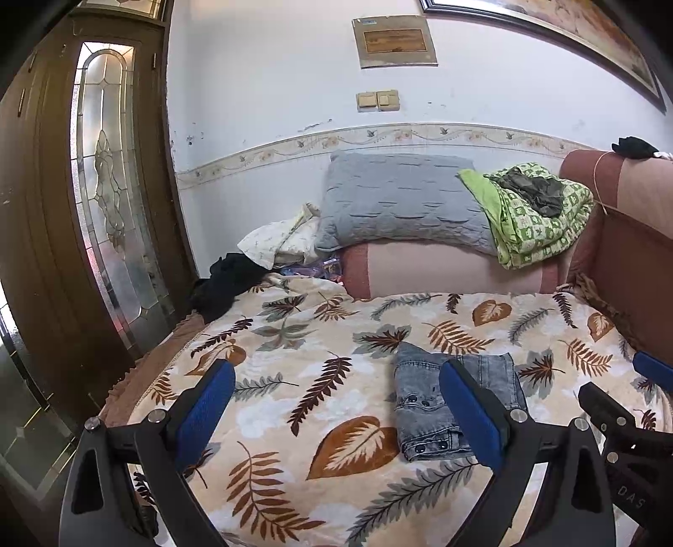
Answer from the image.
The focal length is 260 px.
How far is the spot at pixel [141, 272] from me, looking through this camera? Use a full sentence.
The distance from the camera to the spot at pixel [141, 272] is 943 millimeters.
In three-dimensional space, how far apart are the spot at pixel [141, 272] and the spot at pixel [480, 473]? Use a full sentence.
A string stretched from the spot at pixel [141, 272] to the spot at pixel [480, 473] would measure 1345 millimeters.
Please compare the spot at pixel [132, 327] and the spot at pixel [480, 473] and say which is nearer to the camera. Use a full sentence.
Between the spot at pixel [480, 473] and the spot at pixel [132, 327], the nearer to the camera turns out to be the spot at pixel [480, 473].
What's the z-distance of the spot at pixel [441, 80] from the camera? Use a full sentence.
In camera coordinates, the spot at pixel [441, 80] has a depth of 737 millimeters.
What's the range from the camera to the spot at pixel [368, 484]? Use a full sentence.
The distance from the camera to the spot at pixel [368, 484] is 294 millimeters.
